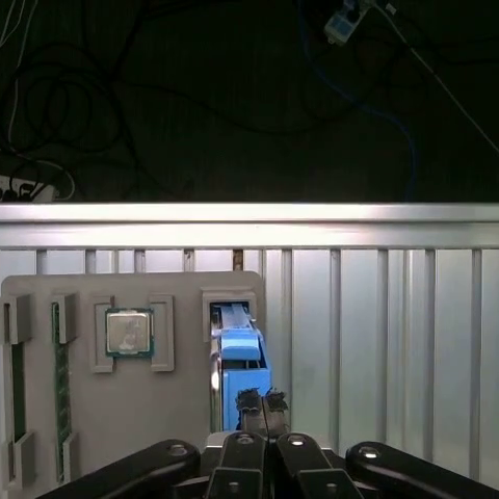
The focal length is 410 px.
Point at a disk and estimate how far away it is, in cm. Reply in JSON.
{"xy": [238, 359], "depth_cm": 18.5}
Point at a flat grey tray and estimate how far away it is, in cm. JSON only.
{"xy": [175, 406], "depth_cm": 32.6}
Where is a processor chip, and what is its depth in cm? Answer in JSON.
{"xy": [129, 333], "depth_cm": 31.3}
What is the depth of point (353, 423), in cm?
33.9
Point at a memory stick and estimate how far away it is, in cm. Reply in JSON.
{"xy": [60, 386], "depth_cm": 30.7}
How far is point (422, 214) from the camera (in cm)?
33.6
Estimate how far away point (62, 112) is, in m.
1.14
